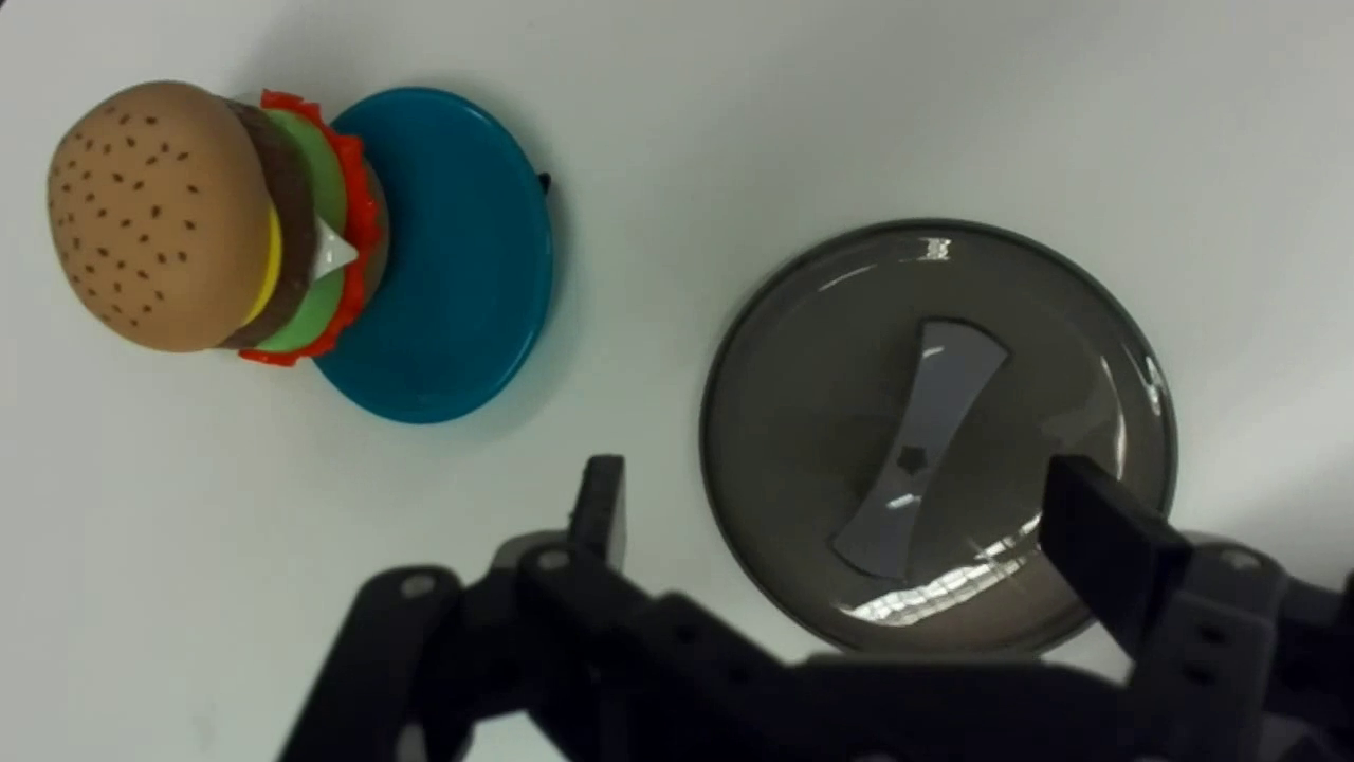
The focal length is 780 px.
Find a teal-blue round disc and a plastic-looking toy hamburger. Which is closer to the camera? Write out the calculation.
Teal-blue round disc: at (455, 255), depth ≈ 23.4 cm
Plastic-looking toy hamburger: at (160, 216), depth ≈ 18.1 cm
Compare the depths: 18.1 < 23.4
Answer: plastic-looking toy hamburger
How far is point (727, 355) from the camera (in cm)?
21.2
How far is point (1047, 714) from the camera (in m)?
0.088
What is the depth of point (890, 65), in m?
0.195
